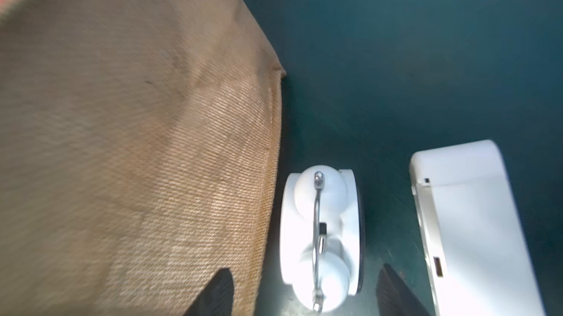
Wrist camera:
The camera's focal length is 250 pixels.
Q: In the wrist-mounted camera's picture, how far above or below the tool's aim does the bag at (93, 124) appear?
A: 51 mm up
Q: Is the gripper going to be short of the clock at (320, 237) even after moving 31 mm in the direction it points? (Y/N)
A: Y
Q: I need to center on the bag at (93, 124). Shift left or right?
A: left
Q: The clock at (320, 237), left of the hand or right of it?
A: right
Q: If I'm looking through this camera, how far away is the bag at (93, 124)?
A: 101 mm
